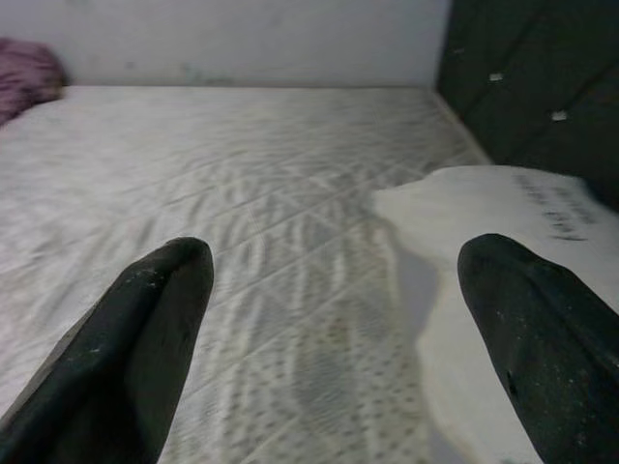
Work out how far the spot at <227, 420> is from the camera's viewpoint. (in inches)
Answer:
It's 17.4 inches away.
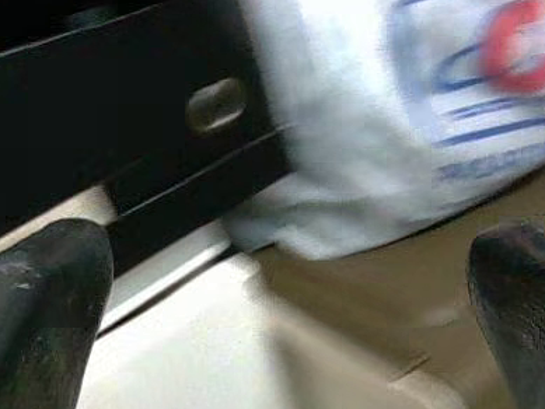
Work out how far the spot at <84, 231> is from the camera's viewpoint. (in inches)
Answer:
It's 3.6 inches away.
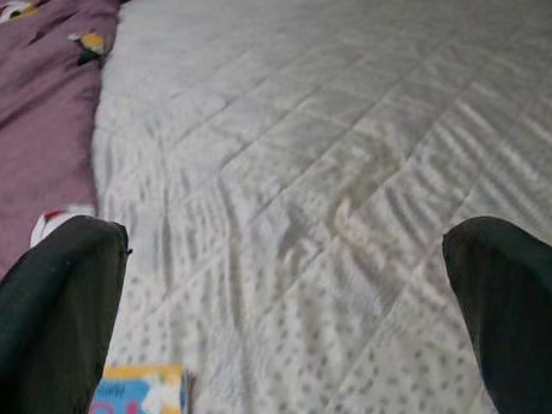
Work out how far the spot at <500, 282> is from the camera's viewpoint. (in inches)
Answer:
It's 3.4 inches away.
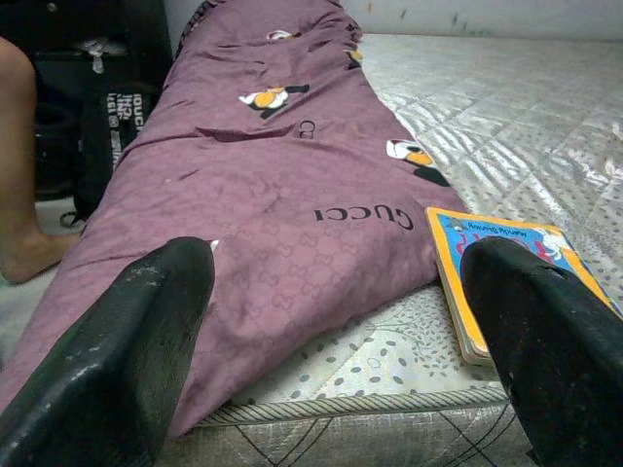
Work out how far the spot at <472, 338> is from the camera's viewpoint. (in inches)
Answer:
It's 12.0 inches away.
